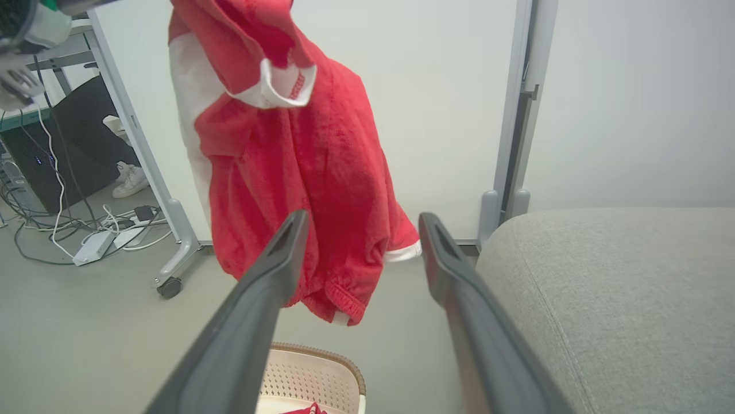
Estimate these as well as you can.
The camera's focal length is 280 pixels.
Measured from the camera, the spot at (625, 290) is 11.2 in away.
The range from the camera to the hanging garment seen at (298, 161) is 6.1 in.
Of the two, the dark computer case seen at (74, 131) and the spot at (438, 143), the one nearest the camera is the spot at (438, 143).
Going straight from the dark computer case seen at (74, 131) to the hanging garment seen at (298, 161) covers 76.4 in.
